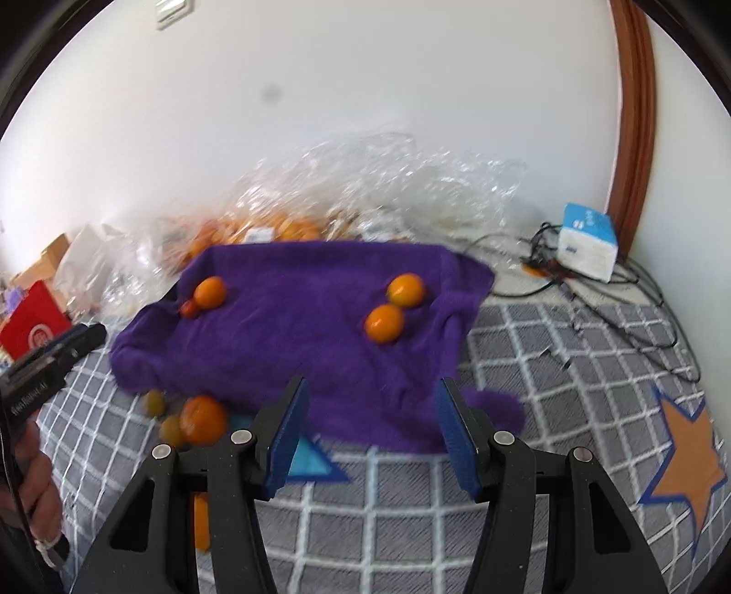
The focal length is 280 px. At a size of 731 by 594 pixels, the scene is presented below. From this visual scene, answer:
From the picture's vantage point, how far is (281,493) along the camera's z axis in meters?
0.155

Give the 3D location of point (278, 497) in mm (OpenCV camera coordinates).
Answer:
(-63, 127, 152)

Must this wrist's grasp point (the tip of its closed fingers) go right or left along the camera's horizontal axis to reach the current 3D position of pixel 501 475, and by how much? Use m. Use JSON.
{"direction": "right", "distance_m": 0.033}

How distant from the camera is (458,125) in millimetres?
348

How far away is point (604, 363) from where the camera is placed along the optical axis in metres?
0.198

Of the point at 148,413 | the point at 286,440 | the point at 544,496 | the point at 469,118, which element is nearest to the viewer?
the point at 286,440

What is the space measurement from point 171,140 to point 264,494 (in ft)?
1.959

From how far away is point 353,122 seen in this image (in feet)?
1.177

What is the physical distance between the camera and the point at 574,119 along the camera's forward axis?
0.968 feet

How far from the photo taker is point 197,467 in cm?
6.1

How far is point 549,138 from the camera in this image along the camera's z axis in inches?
13.02

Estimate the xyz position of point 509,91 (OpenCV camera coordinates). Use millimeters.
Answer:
(213, -339, 294)

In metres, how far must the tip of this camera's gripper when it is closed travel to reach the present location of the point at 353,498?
0.089

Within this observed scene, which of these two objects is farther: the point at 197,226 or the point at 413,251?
the point at 197,226

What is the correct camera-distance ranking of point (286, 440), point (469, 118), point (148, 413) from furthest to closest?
1. point (469, 118)
2. point (148, 413)
3. point (286, 440)

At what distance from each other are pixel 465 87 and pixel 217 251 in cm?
44.2

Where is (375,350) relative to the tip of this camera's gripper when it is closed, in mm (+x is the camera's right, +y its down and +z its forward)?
(2, -3, 105)

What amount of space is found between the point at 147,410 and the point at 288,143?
1.376ft

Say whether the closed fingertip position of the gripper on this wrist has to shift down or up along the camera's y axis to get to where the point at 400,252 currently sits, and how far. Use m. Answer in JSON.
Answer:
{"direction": "up", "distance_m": 0.101}

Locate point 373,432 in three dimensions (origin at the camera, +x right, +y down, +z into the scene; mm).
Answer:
(2, 79, 170)

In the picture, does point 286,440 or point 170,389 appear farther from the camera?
point 170,389

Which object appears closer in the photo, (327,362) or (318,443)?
(318,443)

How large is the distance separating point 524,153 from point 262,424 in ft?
1.630

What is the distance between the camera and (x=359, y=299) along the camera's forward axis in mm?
288

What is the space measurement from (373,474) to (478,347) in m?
0.140

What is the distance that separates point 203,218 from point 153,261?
125mm

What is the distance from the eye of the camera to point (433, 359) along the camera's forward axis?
8.40 inches
